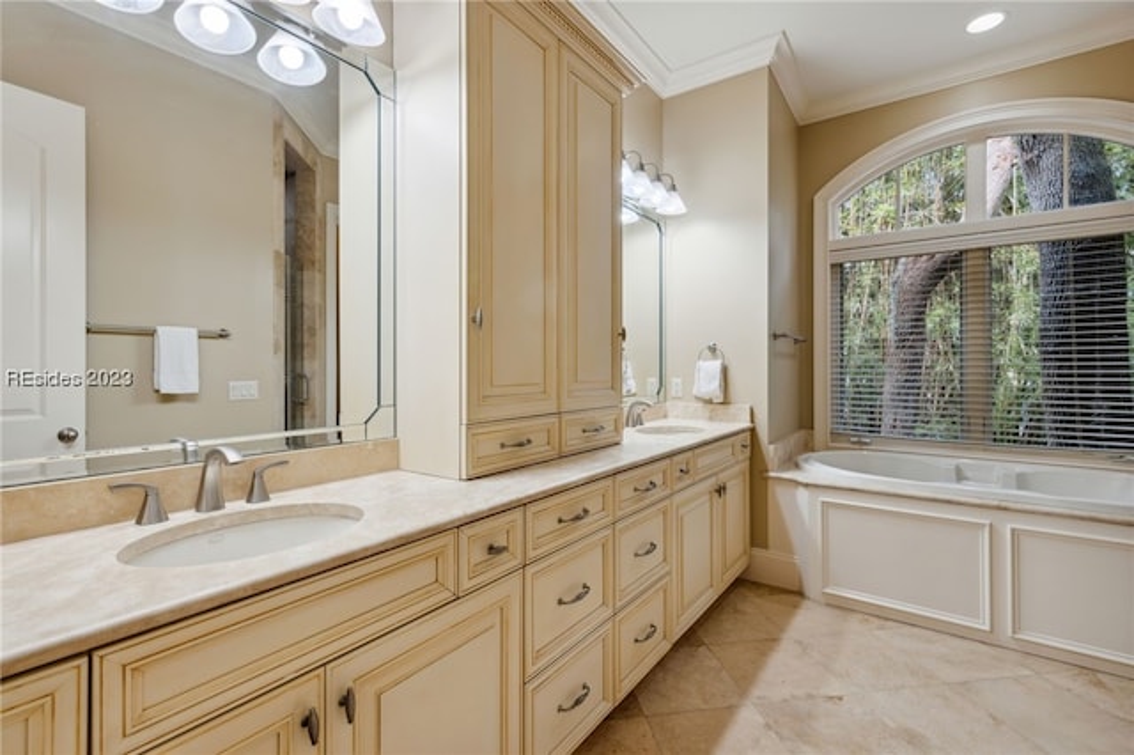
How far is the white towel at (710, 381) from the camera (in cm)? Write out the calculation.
Endpoints: (711, 359), (711, 402)
True span ≈ 24.5 cm
Span in the image = 402 − 359 = 43 px
Focal length ≈ 520 px
Distance = focal length × true span / span in the image = 520 × 24.5 / 43 = 296.3 cm
